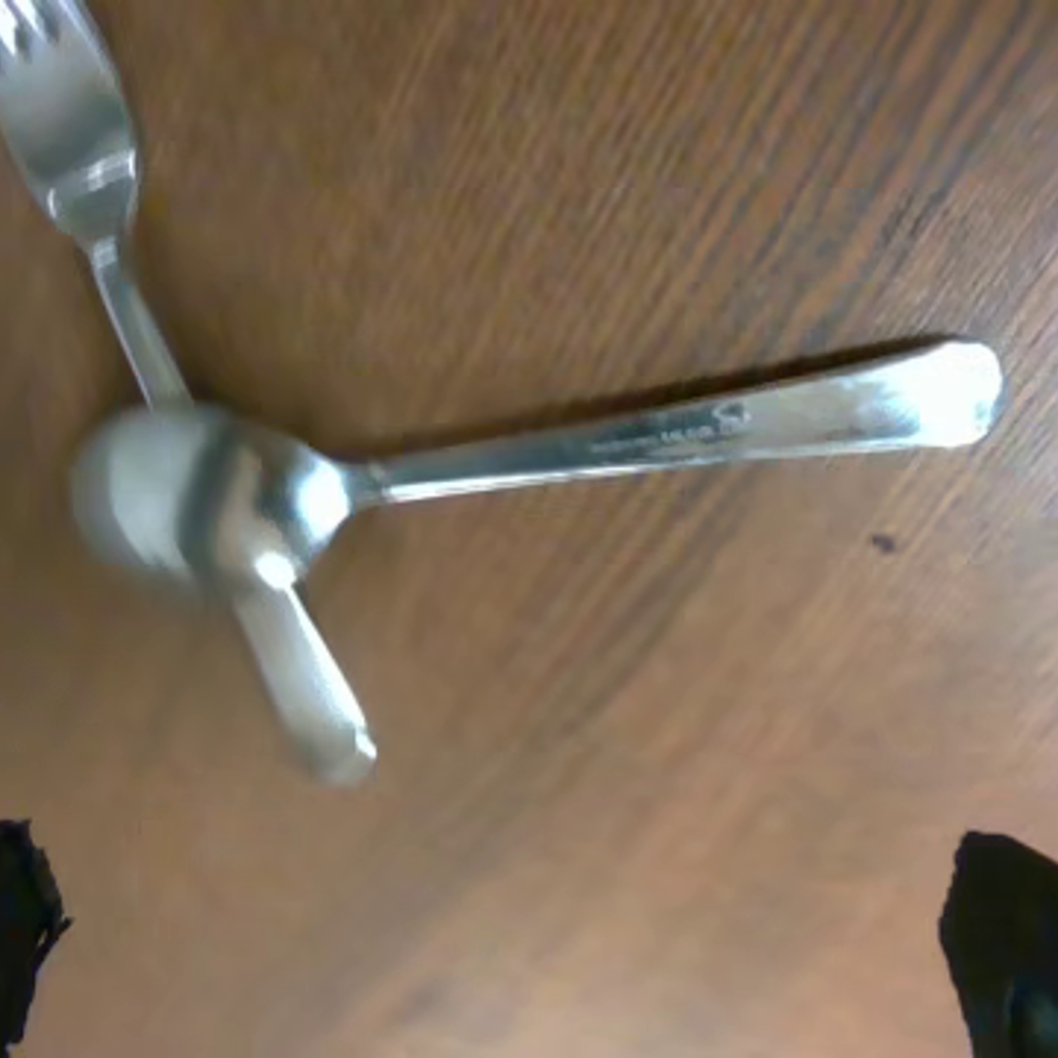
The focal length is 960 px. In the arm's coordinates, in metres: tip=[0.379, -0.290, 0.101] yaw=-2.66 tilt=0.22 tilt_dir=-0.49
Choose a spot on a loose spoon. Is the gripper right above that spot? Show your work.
Loose spoon: pixel (527, 465)
Going straight down, the gripper lands at: (556, 569)
Gap right in the image ≈ -0.006 m
Gap up in the image ≈ 0.022 m
Image right, in the arm's axes = (cos(yaw), sin(yaw)) = (cos(-2.66), sin(-2.66)) = (-0.886, -0.463)
Image up, in the arm's axes = (-sin(yaw), cos(yaw)) = (0.463, -0.886)
Move = gap right · image right + gap up · image up = -0.006 · (-0.886, -0.463) + 0.022 · (0.463, -0.886) = (0.016, -0.017) m
New position = tip + move = (0.379, -0.290) + (0.016, -0.017) = (0.395, -0.307) m
Length of the move = √(0.016² + (-0.017)²) = 0.023 m
Lined up (within 0.02 m)? 0.023 ≥ 0.02, so no
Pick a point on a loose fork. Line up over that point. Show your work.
Loose fork: pixel (74, 148)
Going straight down, the gripper lands at: (556, 569)
Gap right in the image ≈ -0.096 m
Gap up in the image ≈ 0.084 m
Image right, in the arm's axes = (cos(yaw), sin(yaw)) = (cos(-2.66), sin(-2.66)) = (-0.886, -0.463)
Image up, in the arm's axes = (-sin(yaw), cos(yaw)) = (0.463, -0.886)
Move = gap right · image right + gap up · image up = -0.096 · (-0.886, -0.463) + 0.084 · (0.463, -0.886) = (0.124, -0.030) m
New position = tip + move = (0.379, -0.290) + (0.124, -0.030) = (0.503, -0.320) m
Length of the move = √(0.124² + (-0.030)²) = 0.128 m
Lined up already (within 0.02 m)? 0.128 ≥ 0.02, so no
